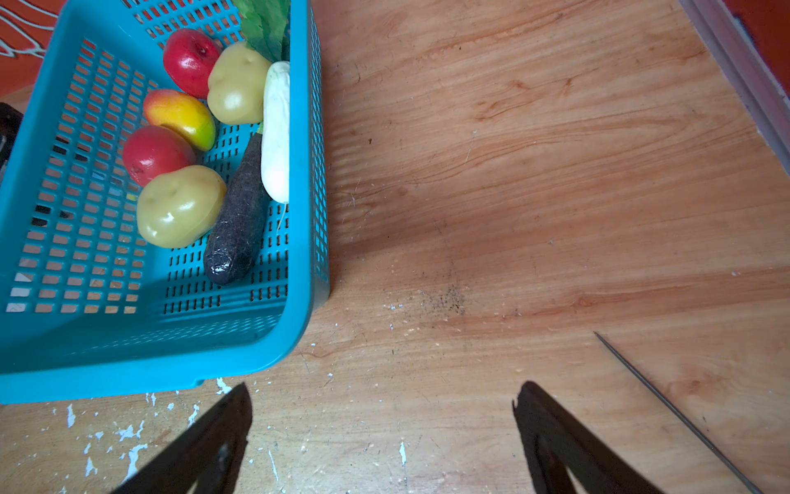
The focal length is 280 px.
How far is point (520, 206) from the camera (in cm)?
22.5
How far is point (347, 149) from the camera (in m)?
0.280
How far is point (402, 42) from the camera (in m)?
0.299
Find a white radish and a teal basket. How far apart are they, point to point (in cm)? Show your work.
White radish: pixel (275, 163), depth ≈ 23.5 cm
Teal basket: pixel (116, 320), depth ≈ 25.5 cm
Difference across the image ≈ 20.2 cm
Depth difference = 25.5 - 23.5 = 2.0 cm
Total distance = sqrt(difference across the image^2 + depth difference^2) = sqrt(20.2^2 + 2.0^2) = 20.3 cm
